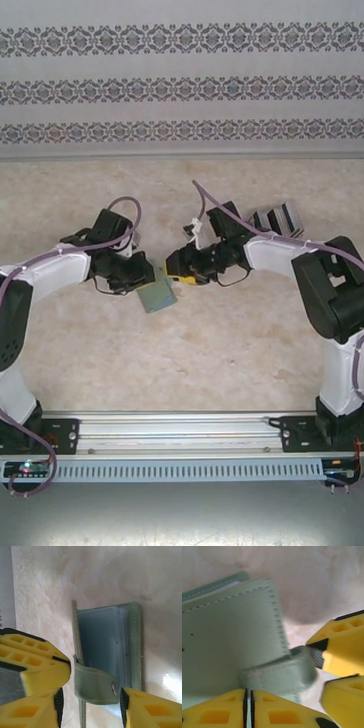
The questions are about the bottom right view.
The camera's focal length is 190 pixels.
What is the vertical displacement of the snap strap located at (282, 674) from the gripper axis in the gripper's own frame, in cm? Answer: 1.2 cm up
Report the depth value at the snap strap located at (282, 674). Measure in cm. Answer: 9.3 cm
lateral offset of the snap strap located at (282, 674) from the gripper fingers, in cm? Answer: 1.6 cm right
